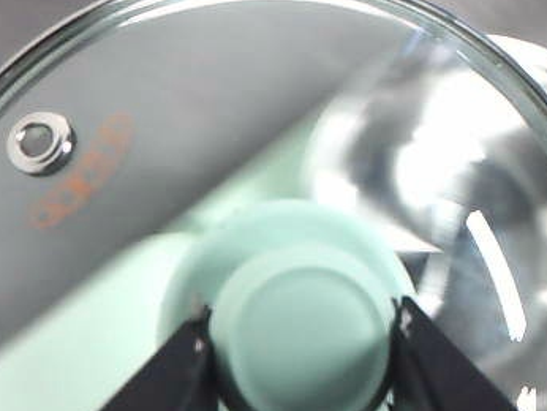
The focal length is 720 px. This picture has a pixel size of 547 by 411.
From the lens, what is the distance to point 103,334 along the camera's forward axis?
5.89 inches

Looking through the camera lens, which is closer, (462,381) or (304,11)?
(462,381)

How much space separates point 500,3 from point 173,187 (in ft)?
1.226

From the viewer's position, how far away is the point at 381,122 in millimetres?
157

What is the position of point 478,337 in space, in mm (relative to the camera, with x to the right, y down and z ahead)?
(44, 28, 156)

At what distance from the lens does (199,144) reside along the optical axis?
0.498ft

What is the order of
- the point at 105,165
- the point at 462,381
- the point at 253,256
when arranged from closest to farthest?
the point at 462,381 → the point at 253,256 → the point at 105,165

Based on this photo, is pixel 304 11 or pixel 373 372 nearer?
pixel 373 372

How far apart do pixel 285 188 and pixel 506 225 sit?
50 mm

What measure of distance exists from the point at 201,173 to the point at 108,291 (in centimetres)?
3.1

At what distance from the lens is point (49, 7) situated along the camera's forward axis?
0.442 meters

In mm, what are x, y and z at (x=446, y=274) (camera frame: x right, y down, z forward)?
(37, 15, 155)

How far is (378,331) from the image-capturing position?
0.358ft

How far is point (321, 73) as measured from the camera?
157mm

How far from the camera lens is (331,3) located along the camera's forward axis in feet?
0.518

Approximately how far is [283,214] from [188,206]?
0.114 feet

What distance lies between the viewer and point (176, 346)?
0.348 ft

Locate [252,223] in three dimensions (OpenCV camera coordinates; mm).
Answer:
(-4, 3, 124)

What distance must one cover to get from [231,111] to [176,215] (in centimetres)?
2.5

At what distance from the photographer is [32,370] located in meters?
0.149

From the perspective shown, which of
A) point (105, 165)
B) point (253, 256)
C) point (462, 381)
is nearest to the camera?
point (462, 381)

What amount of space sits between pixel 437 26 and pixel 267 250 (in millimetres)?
72

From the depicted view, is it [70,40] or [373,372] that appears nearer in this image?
[373,372]
